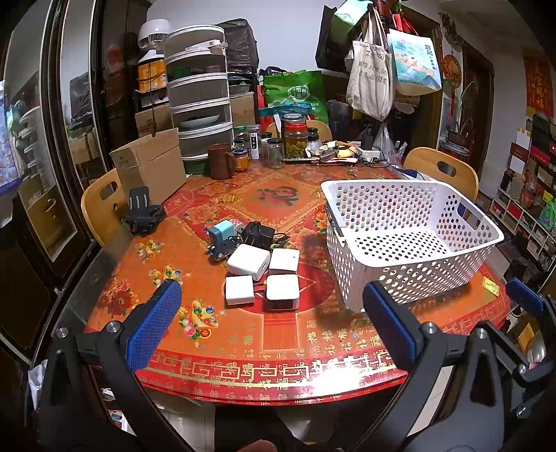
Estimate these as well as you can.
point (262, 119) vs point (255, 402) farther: point (262, 119)
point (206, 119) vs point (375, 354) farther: point (206, 119)
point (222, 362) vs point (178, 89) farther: point (178, 89)
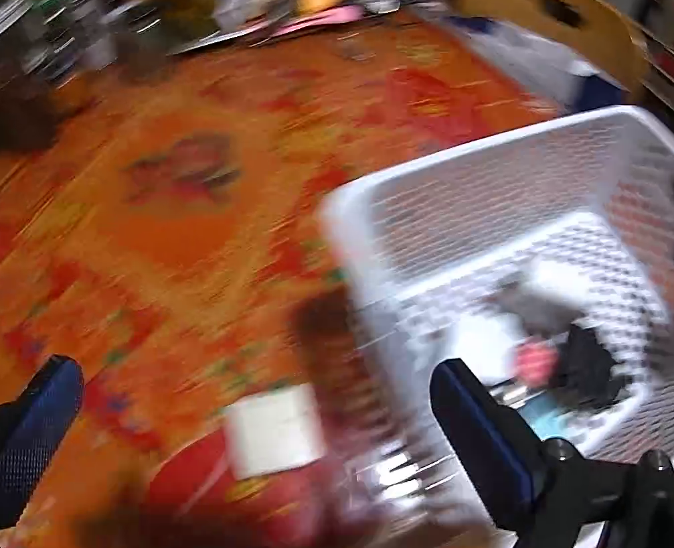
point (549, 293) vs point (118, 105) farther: point (118, 105)
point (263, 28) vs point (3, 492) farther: point (263, 28)
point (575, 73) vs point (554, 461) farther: point (575, 73)
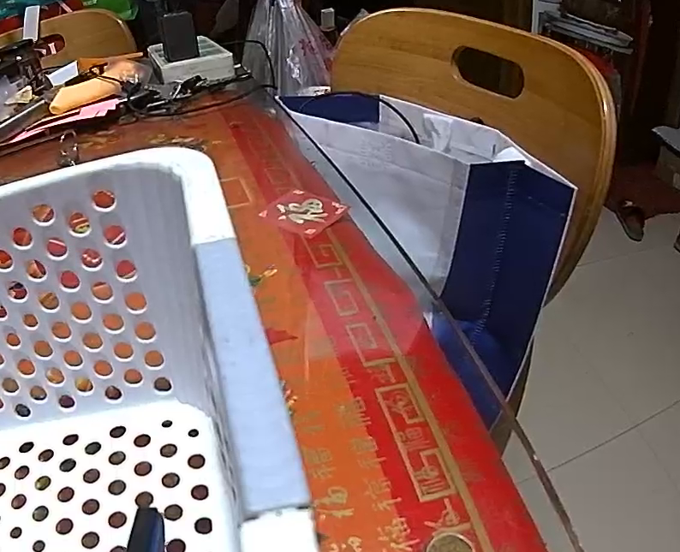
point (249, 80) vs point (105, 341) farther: point (249, 80)
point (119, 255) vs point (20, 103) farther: point (20, 103)
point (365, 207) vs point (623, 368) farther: point (623, 368)
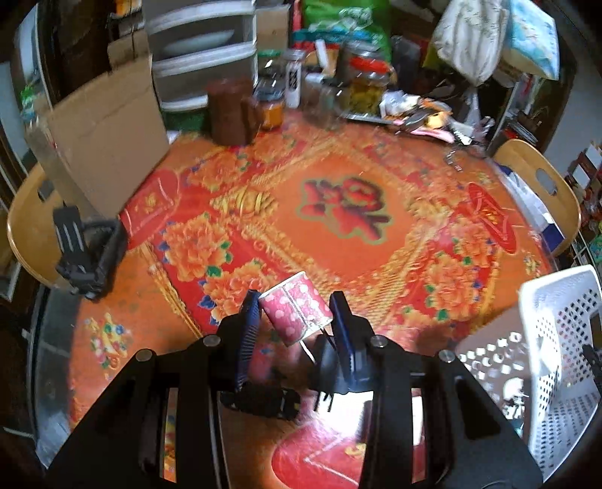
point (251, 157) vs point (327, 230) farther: point (251, 157)
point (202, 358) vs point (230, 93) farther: point (230, 93)
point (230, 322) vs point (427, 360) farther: point (230, 322)
